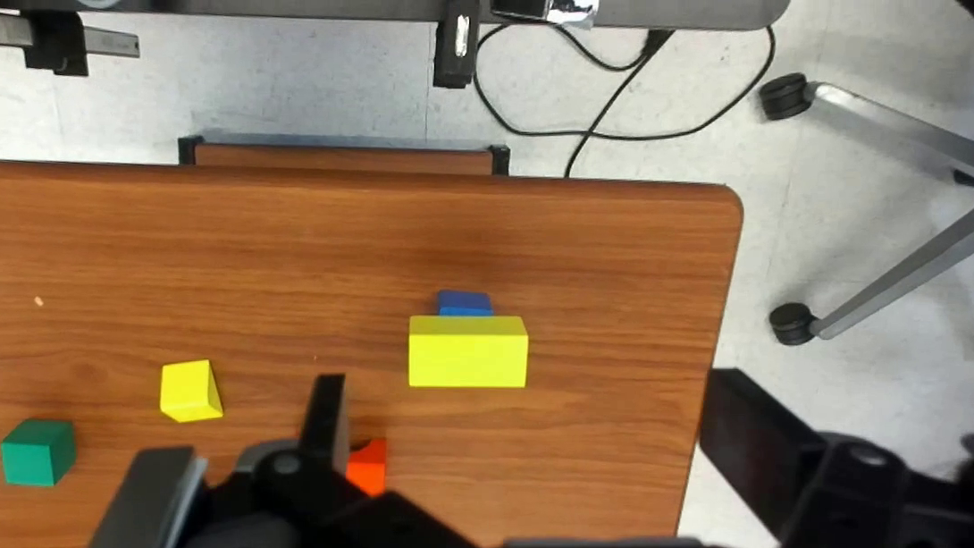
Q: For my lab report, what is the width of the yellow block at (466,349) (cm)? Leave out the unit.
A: 3.6
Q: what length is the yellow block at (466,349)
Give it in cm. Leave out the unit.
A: 5.9
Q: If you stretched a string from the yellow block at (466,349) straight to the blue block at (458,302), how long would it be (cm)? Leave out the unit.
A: 4.9
